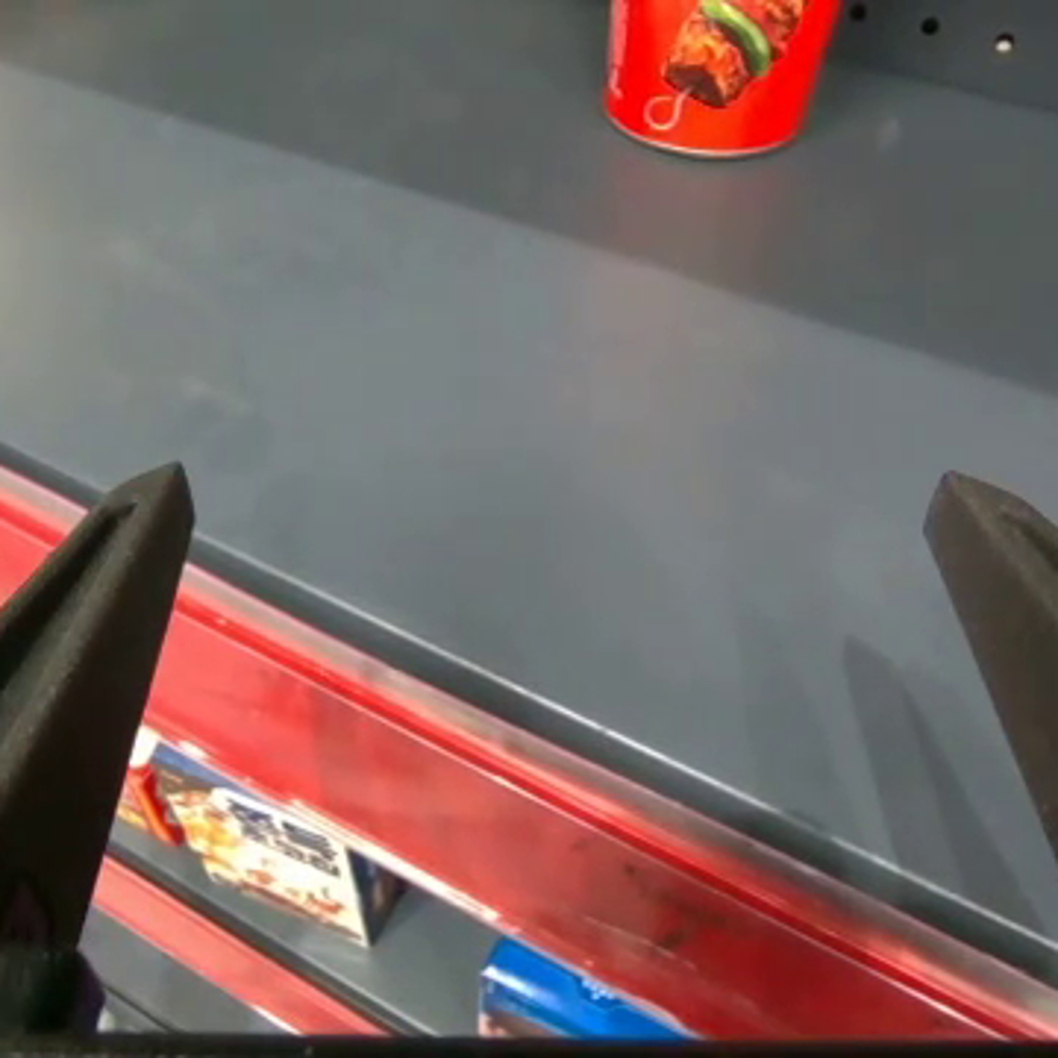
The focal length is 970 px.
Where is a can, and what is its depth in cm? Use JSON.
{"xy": [715, 60], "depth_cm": 28.1}
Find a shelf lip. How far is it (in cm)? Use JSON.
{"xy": [674, 909], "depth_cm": 16.0}
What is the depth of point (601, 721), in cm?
16.5
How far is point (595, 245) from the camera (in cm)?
25.0
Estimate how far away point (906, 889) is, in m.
0.149
